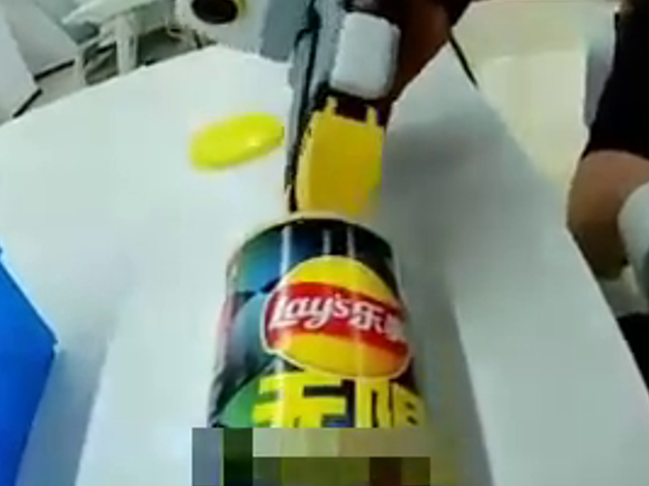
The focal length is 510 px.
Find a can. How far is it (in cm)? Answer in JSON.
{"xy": [312, 331], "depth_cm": 12.7}
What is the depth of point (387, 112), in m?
0.19
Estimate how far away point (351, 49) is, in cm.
17.6
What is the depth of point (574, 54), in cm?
210.7
